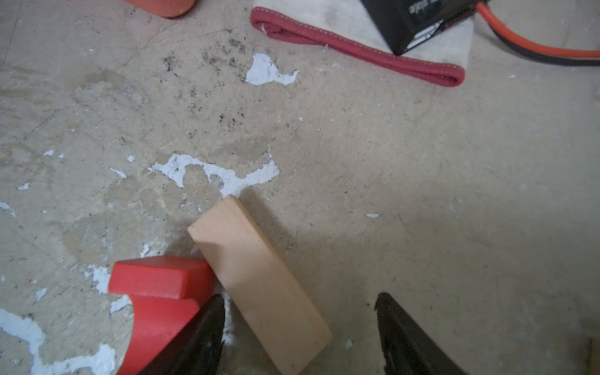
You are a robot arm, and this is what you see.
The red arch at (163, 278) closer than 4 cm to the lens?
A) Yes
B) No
B
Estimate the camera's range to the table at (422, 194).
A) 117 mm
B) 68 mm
A
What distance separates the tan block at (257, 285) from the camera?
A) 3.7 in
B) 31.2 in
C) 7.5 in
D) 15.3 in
A
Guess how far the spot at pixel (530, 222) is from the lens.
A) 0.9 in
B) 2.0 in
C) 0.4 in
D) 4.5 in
D
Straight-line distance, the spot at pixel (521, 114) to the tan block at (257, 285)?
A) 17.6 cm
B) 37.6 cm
A
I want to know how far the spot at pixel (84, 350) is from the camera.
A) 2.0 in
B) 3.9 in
B
